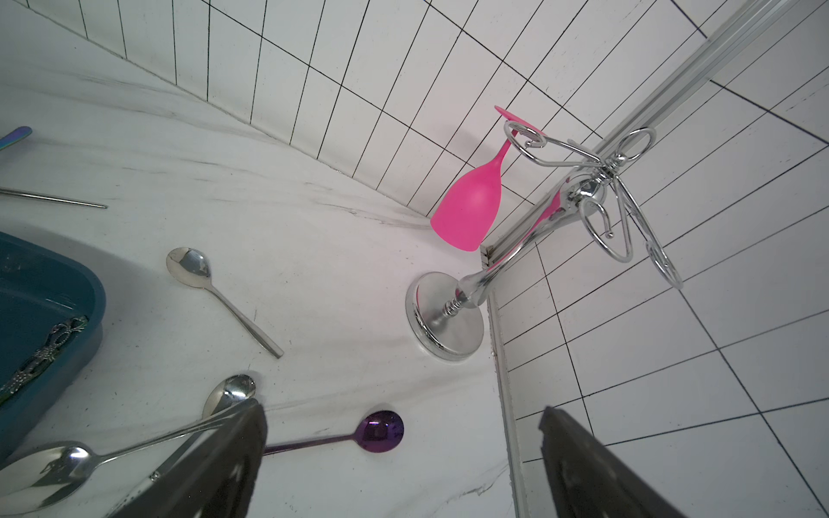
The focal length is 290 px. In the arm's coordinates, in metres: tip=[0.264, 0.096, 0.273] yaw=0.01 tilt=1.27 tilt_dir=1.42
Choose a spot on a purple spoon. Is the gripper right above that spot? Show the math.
Purple spoon: at (381, 431)
Going straight down, the gripper lands at: (271, 508)
Offset right in the image ~ 0.095 m
Offset up in the image ~ 0.067 m
Image right, in the arm's axes = (cos(yaw), sin(yaw)) = (cos(0.01), sin(0.01)) = (1.000, 0.010)
Image up, in the arm's axes = (-sin(yaw), cos(yaw)) = (-0.010, 1.000)
Move = offset right * image right + offset up * image up = 0.095 * (1.000, 0.010) + 0.067 * (-0.010, 1.000) = (0.094, 0.068) m
Goal = tip + move = (0.264, 0.096) + (0.094, 0.068) = (0.358, 0.164) m
Length of the move = sqrt(0.094**2 + 0.068**2) = 0.116 m
Lined up (within 0.02 m)? 0.116 >= 0.02, so no
